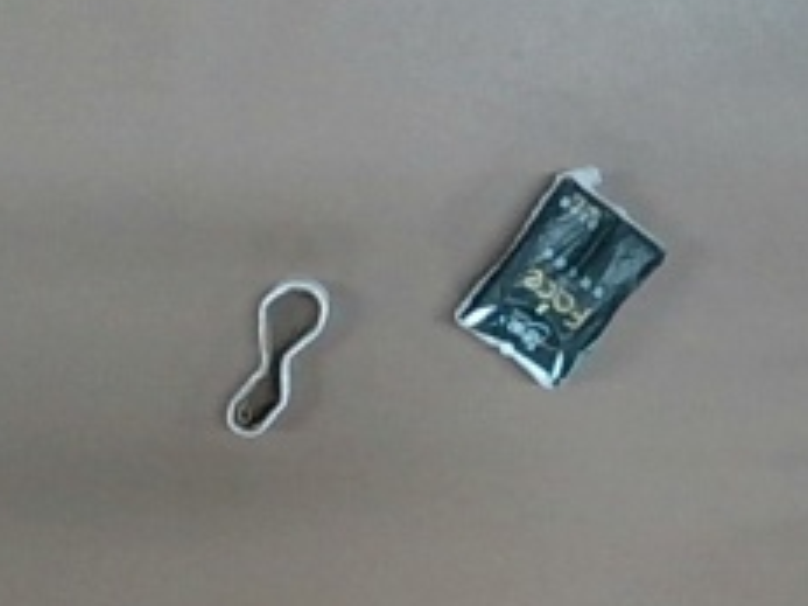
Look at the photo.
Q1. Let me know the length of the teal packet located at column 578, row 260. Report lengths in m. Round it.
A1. 0.08

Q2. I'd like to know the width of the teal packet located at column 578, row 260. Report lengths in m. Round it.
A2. 0.05

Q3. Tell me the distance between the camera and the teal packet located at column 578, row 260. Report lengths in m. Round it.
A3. 0.55

